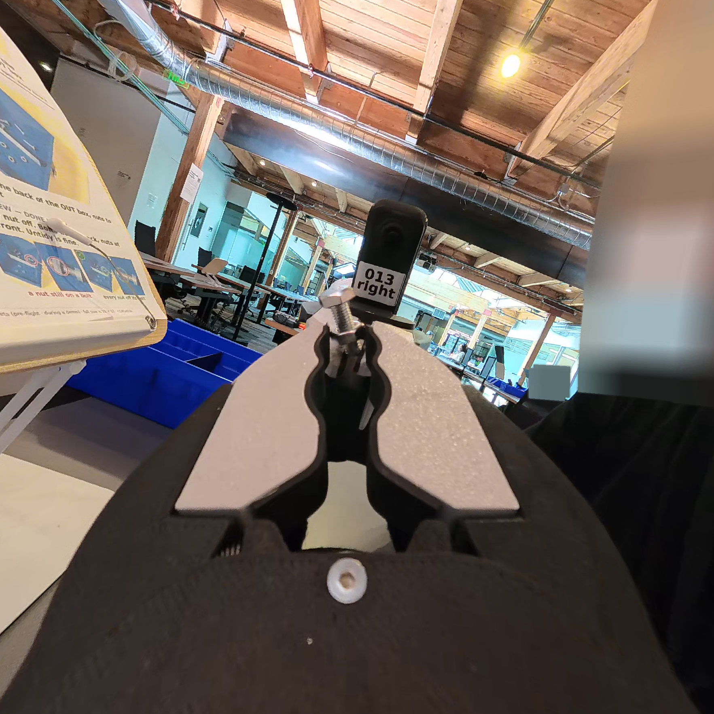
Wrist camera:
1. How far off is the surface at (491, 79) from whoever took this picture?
296.9 centimeters
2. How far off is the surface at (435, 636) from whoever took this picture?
4.4 centimeters
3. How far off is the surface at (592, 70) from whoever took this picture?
253.6 centimeters
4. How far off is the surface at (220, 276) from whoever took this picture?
417.6 centimeters
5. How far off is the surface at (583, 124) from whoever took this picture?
301.3 centimeters
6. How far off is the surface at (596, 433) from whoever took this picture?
36.6 centimeters
